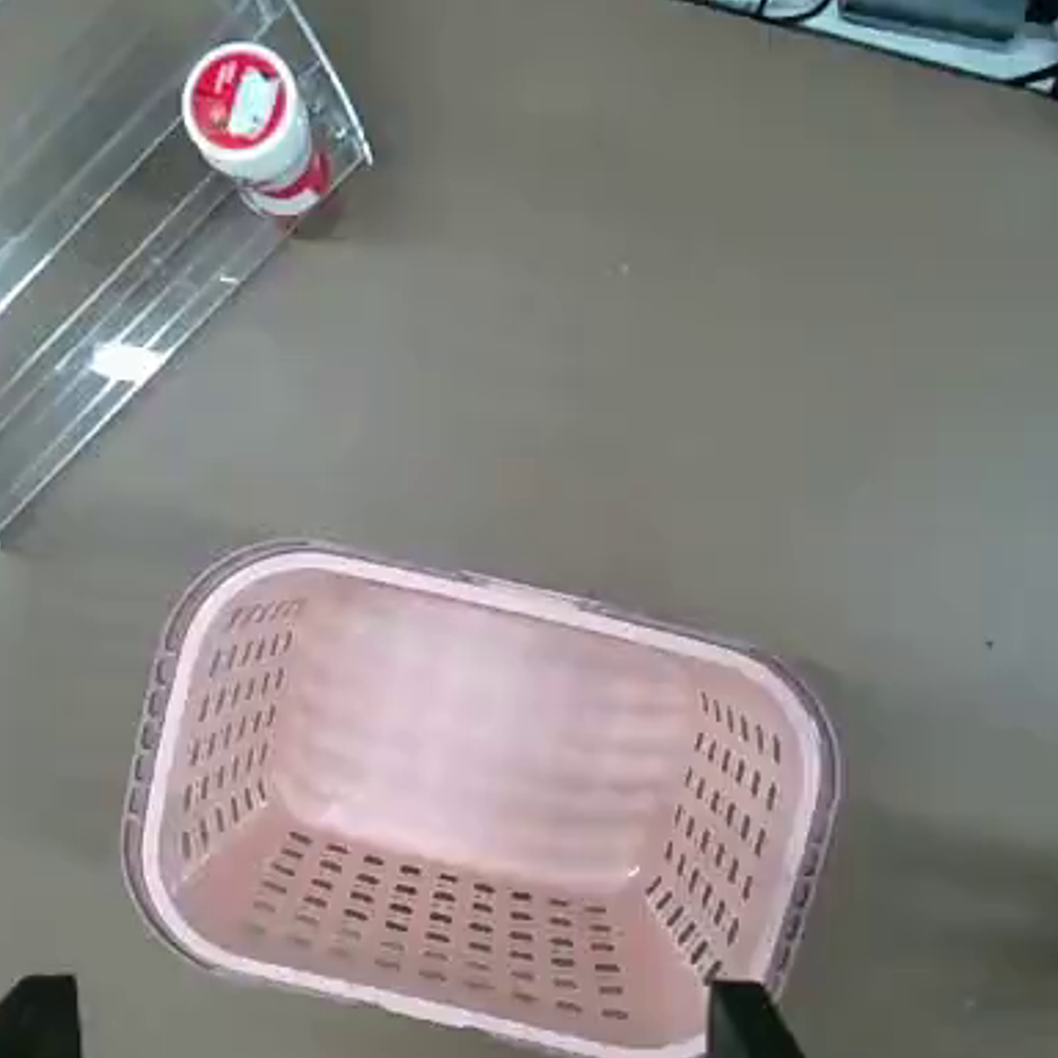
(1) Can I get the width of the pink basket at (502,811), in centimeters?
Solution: 19.8 cm
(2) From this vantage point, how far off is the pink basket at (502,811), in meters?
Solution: 0.637 m
